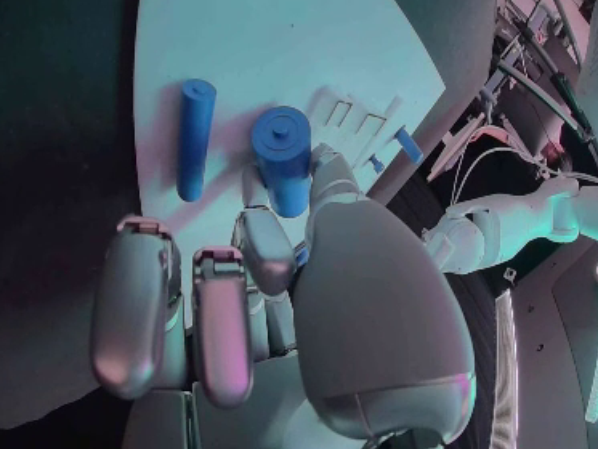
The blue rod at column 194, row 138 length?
Roughly 4.8 cm
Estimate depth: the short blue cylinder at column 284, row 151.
Roughly 11.0 cm
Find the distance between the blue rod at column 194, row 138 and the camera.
Roughly 8.0 cm
